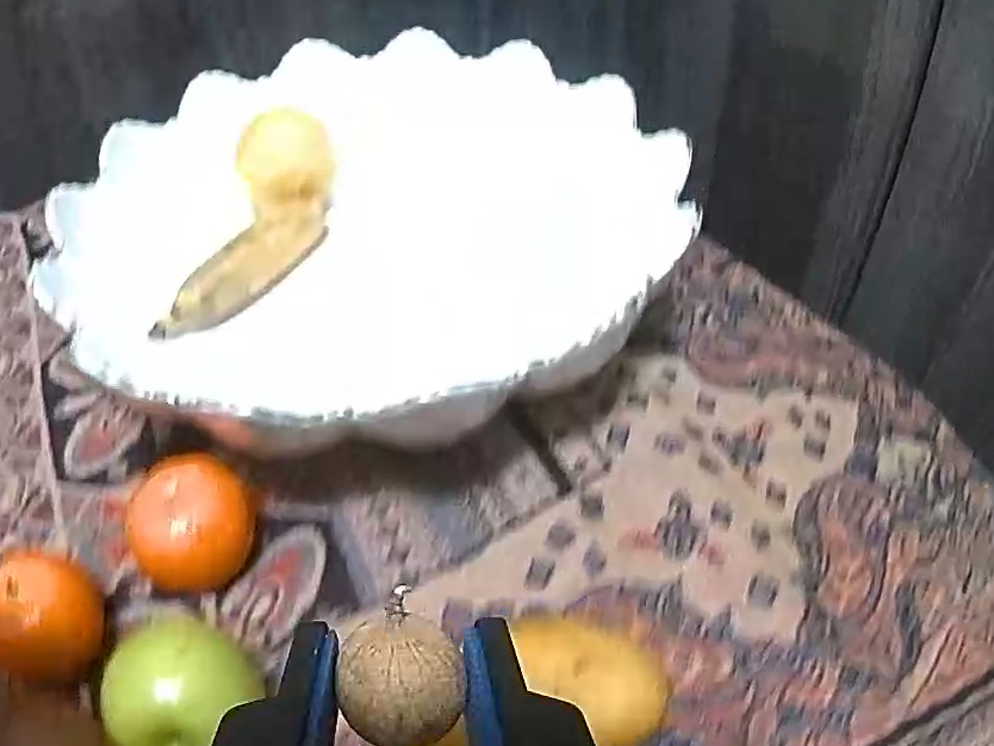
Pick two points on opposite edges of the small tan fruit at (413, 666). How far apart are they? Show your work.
True span ≈ 2.2 cm
Opposite edges: (346, 722), (452, 634)
Apparent span = √((452 − 346)² + (722 − 634)²) = 138 px
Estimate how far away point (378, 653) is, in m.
0.109
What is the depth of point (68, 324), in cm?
25.8
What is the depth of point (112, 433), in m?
0.300
